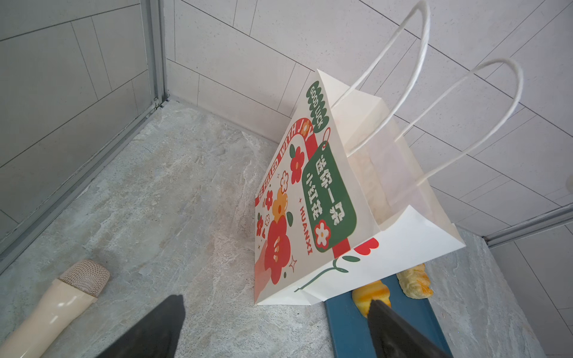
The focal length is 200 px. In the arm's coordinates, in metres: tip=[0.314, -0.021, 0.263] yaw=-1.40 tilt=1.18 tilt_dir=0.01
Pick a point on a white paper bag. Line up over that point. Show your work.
White paper bag: at (341, 201)
Where the gripper would land: (207, 348)
Error right in the image ≈ 0.057 m
Error up in the image ≈ 0.073 m
Image right, in the arm's axes = (cos(yaw), sin(yaw)) = (cos(-1.40), sin(-1.40)) = (0.170, -0.985)
Image up, in the arm's axes = (-sin(yaw), cos(yaw)) = (0.985, 0.170)
Move = error right · image right + error up · image up = 0.057 · (0.170, -0.985) + 0.073 · (0.985, 0.170) = (0.082, -0.044) m
Goal = tip + move = (0.314, -0.021) + (0.082, -0.044) = (0.396, -0.065) m
Length of the move = √(0.082² + (-0.044)²) = 0.093 m
Lined up already (within 0.02 m)? 0.093 ≥ 0.02, so no
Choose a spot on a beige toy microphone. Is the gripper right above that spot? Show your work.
Beige toy microphone: at (56, 303)
Where the gripper would land: (207, 348)
Error right in the image ≈ -0.173 m
Error up in the image ≈ 0.032 m
Image right, in the arm's axes = (cos(yaw), sin(yaw)) = (cos(-1.40), sin(-1.40)) = (0.170, -0.985)
Image up, in the arm's axes = (-sin(yaw), cos(yaw)) = (0.985, 0.170)
Move = error right · image right + error up · image up = -0.173 · (0.170, -0.985) + 0.032 · (0.985, 0.170) = (0.002, 0.176) m
Goal = tip + move = (0.314, -0.021) + (0.002, 0.176) = (0.316, 0.155) m
Length of the move = √(0.002² + 0.176²) = 0.176 m
Lined up (within 0.02 m)? 0.176 ≥ 0.02, so no
